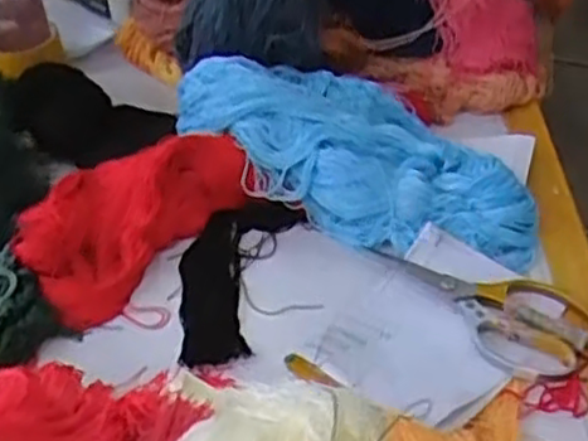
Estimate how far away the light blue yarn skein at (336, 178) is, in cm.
85.8
